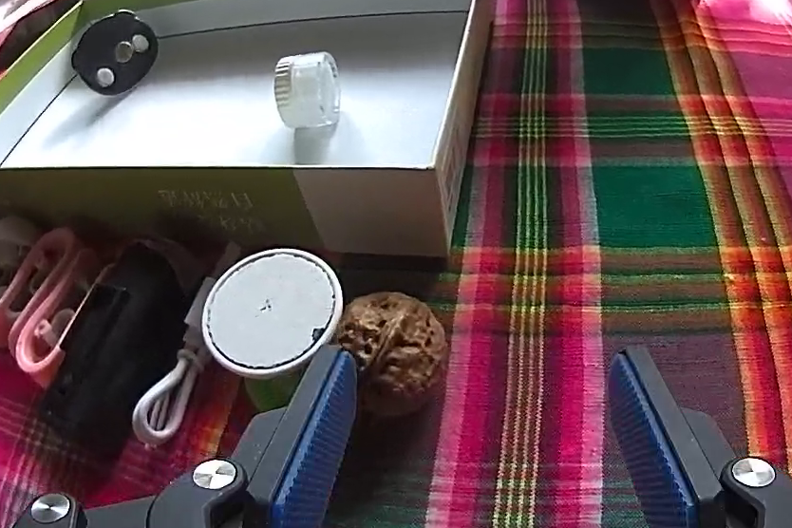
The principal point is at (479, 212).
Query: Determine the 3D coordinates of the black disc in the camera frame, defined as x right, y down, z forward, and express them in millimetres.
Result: -182, -81, 244
